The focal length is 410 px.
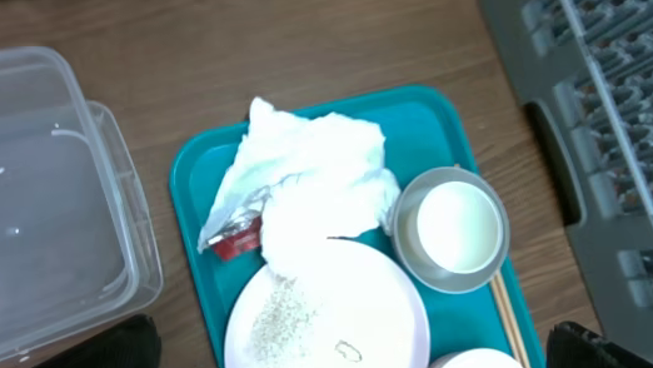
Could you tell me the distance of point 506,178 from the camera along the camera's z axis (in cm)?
45.6

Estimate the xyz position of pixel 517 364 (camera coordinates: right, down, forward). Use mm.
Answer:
(176, 167, 357)

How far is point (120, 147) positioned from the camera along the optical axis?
0.381 meters

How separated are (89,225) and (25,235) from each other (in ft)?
0.152

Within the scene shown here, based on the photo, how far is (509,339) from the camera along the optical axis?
411 millimetres

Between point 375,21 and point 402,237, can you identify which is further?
point 375,21

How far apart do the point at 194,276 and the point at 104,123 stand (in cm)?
16.2

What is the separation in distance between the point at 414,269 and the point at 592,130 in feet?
0.789

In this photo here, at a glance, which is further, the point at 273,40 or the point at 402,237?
the point at 273,40

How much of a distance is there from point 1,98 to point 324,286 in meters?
0.298

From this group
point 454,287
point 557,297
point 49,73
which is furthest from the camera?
point 557,297

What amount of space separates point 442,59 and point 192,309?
1.242 feet

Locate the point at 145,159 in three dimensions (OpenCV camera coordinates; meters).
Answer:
(-0.166, -0.022, 0.388)

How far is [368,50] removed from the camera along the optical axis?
0.456m

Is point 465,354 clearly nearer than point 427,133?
Yes

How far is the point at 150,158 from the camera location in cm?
39.0

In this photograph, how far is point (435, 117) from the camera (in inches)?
17.72

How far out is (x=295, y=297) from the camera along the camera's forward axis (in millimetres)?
376

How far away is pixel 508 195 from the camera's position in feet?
1.483

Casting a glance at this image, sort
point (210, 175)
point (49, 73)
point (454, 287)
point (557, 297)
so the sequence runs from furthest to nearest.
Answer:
1. point (557, 297)
2. point (210, 175)
3. point (454, 287)
4. point (49, 73)

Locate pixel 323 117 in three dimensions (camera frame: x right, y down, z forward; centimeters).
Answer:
(-0.2, -6.9, 42.3)

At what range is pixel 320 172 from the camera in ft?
1.229

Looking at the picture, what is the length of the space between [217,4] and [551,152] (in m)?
0.403
